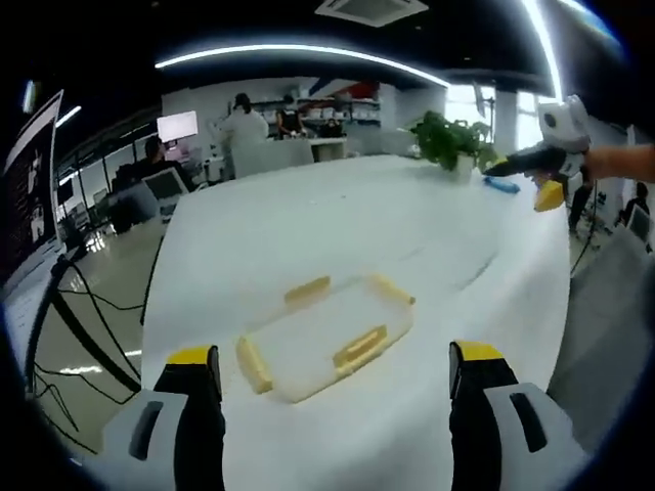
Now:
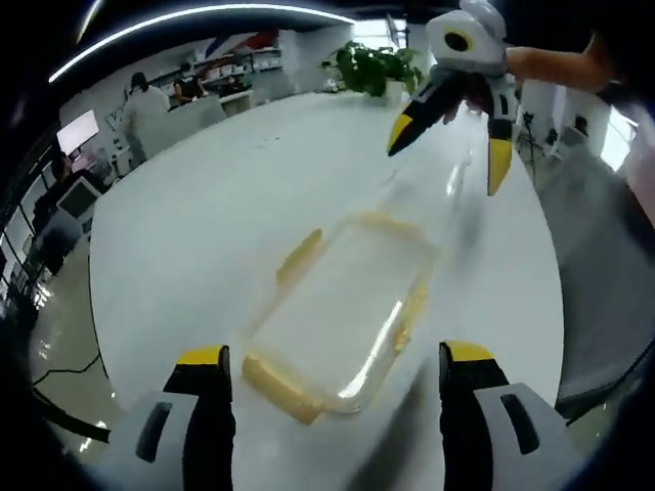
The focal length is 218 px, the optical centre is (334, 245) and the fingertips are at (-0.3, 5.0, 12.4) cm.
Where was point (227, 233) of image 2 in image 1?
[271, 258]
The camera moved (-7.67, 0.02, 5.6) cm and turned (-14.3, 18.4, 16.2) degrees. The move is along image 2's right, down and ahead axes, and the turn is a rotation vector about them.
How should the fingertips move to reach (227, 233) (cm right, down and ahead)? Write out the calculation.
Match in image 1: (271, 258)
Lens distortion: too large to triangulate
Estimated depth ≈ 24.2 cm
Right of the camera ≈ -13.0 cm
Down from the camera ≈ -1.5 cm
From the fingertips = (right, down, depth) − fingertips = (-13.0, -1.5, 24.2) − (-0.3, 5.0, 12.4) = (-12.7, -6.5, 11.8) cm
Between the fingers? no
